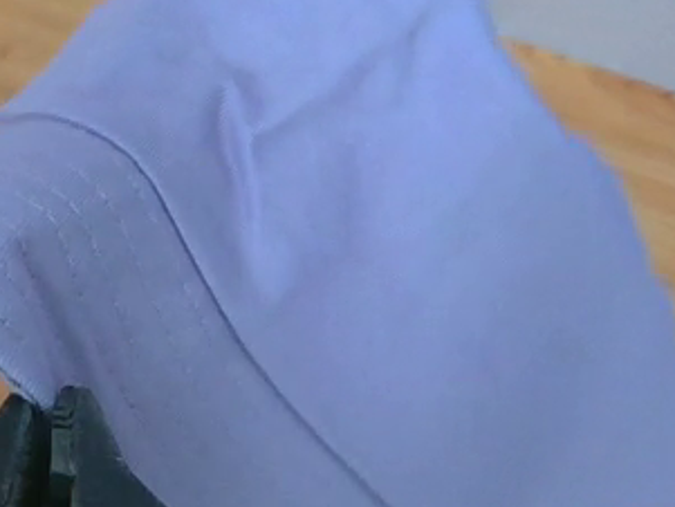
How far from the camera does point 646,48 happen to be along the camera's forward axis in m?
0.51

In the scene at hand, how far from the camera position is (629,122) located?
20.83 inches

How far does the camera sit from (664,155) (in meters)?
0.53

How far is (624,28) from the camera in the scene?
0.50m

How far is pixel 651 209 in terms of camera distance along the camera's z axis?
51.9cm
